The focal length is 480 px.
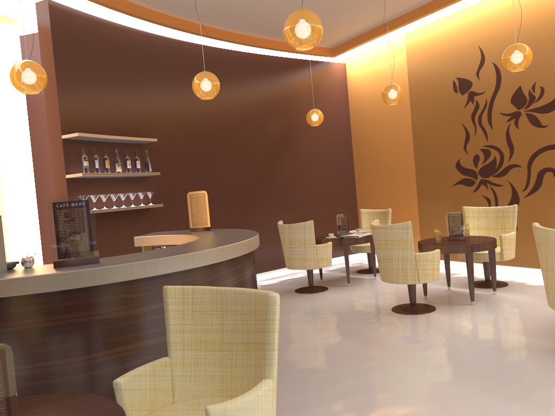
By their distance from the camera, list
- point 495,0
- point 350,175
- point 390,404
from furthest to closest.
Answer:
point 350,175 → point 495,0 → point 390,404

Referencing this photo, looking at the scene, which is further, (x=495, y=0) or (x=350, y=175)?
(x=350, y=175)

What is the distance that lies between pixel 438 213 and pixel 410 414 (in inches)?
207

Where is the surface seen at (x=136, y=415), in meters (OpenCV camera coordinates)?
(-0.63, 0.93, 2.16)

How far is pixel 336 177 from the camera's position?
913 centimetres

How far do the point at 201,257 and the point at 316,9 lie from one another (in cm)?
507

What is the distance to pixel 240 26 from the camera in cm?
735

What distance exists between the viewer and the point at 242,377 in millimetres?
2304

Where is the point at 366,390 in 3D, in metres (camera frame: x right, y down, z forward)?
(0.62, 1.28, 3.36)

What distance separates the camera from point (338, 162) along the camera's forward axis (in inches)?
361

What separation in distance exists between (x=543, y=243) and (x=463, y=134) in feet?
12.9

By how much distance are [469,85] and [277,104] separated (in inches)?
123

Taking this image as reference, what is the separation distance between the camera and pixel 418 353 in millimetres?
3989

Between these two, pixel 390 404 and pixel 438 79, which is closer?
pixel 390 404

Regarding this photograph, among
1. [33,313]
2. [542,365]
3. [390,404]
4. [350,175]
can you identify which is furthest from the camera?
[350,175]

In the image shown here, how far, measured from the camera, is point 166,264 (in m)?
2.92

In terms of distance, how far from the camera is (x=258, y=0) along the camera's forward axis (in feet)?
21.0

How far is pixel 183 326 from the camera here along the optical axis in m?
2.39

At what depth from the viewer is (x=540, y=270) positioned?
21.5 feet

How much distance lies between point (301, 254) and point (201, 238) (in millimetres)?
2607

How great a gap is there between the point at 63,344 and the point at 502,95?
6.31 metres

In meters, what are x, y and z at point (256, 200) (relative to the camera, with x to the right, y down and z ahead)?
(-0.36, -0.13, 8.05)

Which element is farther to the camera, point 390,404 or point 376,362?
point 376,362
